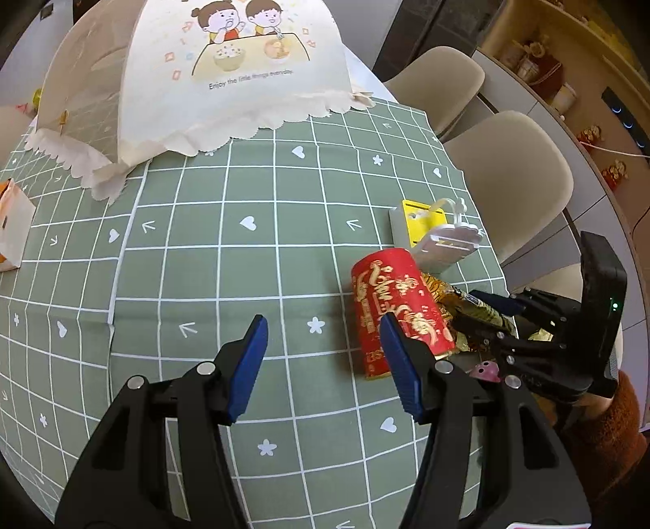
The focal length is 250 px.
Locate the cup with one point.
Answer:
(396, 309)

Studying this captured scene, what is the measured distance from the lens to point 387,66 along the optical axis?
1.312m

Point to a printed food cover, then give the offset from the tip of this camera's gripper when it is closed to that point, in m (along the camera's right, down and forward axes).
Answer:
[211, 81], offset (-0.124, -0.235, 0.077)

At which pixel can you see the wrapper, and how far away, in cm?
[467, 309], 19.0 cm

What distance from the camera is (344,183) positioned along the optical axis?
0.860 ft

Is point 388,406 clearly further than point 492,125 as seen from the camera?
No

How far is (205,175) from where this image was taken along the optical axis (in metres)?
0.225

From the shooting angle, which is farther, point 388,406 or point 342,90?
point 342,90

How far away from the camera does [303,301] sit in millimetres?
197

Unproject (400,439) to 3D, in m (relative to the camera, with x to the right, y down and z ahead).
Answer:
(0.066, 0.152, 0.164)

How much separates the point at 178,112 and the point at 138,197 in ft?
0.331

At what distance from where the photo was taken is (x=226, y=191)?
0.223 metres

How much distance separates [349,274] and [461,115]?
102.2 centimetres

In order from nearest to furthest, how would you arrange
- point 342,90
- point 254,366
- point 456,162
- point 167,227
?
point 254,366
point 167,227
point 342,90
point 456,162

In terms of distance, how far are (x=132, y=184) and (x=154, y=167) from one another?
3.1 centimetres

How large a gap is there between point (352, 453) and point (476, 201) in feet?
2.727

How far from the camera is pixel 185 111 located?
0.676 ft

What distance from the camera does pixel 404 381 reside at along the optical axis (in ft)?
0.267

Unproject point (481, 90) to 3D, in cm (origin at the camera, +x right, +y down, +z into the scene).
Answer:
(69.4, -73.6, 72.9)

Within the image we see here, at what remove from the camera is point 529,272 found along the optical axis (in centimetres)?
69.7
